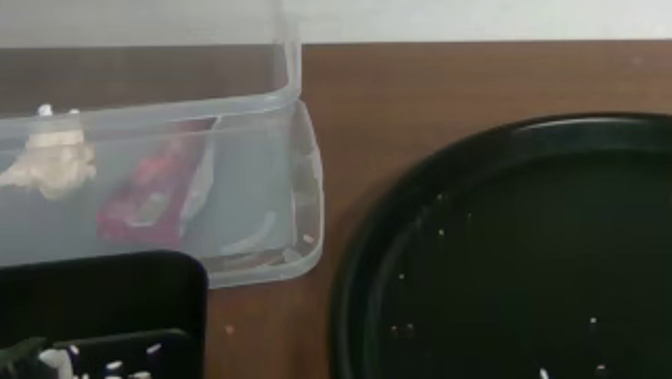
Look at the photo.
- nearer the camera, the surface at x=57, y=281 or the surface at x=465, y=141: The surface at x=57, y=281.
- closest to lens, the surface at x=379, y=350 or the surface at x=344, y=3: The surface at x=379, y=350.
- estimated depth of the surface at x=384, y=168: 44.2 centimeters.
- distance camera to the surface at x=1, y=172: 31.1 centimeters.
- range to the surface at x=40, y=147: 30.6 centimeters.
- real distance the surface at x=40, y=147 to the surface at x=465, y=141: 24.0 centimeters.
